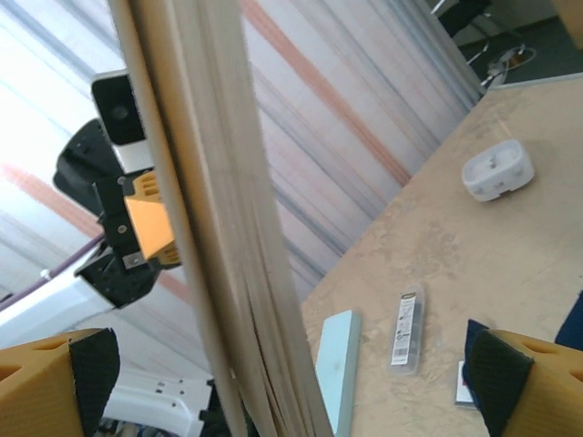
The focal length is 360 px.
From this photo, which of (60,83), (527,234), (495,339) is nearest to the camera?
(495,339)

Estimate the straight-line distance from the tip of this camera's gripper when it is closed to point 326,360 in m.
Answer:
0.505

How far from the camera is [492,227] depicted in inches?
20.49

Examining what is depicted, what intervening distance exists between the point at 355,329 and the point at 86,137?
0.466m

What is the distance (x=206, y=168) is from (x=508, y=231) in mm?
533

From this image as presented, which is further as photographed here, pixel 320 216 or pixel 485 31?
pixel 485 31

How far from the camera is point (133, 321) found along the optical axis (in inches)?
29.87

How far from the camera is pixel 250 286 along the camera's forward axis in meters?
0.079

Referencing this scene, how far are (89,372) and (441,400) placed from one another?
431 millimetres

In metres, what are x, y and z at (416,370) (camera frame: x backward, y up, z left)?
(-0.458, -0.199, -0.164)

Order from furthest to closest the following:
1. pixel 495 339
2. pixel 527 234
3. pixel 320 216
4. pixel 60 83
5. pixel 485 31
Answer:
pixel 485 31 → pixel 320 216 → pixel 60 83 → pixel 527 234 → pixel 495 339

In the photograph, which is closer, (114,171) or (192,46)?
(192,46)

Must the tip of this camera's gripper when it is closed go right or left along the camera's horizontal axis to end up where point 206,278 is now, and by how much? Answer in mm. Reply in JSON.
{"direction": "left", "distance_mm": 21}

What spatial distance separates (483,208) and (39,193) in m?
0.776

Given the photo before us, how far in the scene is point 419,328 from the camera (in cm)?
48.9

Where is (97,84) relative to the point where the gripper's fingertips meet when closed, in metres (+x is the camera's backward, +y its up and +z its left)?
(-0.116, 0.112, 0.114)

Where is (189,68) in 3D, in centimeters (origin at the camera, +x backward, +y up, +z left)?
(-6.4, 2.6, 1.8)

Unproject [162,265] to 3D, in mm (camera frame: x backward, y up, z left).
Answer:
(-204, -28, 72)

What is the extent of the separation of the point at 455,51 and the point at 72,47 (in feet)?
2.468

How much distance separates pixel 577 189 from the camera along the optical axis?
45.8cm

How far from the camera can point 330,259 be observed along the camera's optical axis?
83.8 centimetres

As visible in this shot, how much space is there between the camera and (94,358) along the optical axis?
0.085 meters

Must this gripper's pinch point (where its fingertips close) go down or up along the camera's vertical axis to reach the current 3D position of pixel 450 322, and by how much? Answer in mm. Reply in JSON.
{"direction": "down", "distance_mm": 106}

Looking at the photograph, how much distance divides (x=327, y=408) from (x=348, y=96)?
0.590 m

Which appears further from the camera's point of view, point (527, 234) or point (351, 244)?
point (351, 244)

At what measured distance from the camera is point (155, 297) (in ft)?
2.489

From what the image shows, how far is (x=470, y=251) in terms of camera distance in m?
0.521
